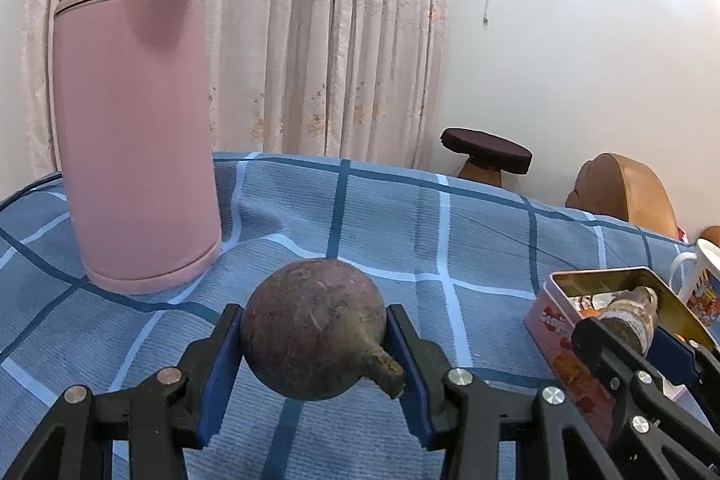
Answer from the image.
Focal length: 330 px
Would the camera flash's light be weaker by the time it reached the dark purple round fruit at (312, 328) than at the tall pink kettle?

no

Suppose something hits the tall pink kettle on the side opposite the dark purple round fruit at (312, 328). Does the tall pink kettle move left or right in the image?

right

One person says the dark purple round fruit at (312, 328) is left of the tall pink kettle in the camera view; another says right. Which word did the mistaken person use: right or left?

left

Would the tall pink kettle overhang the gripper more than the dark purple round fruit at (312, 328) does?

yes

Using a heat-style depth colormap where near is light and far is dark, would the tall pink kettle or the dark purple round fruit at (312, 328) be the lighter patch? Answer the dark purple round fruit at (312, 328) or the tall pink kettle.

the dark purple round fruit

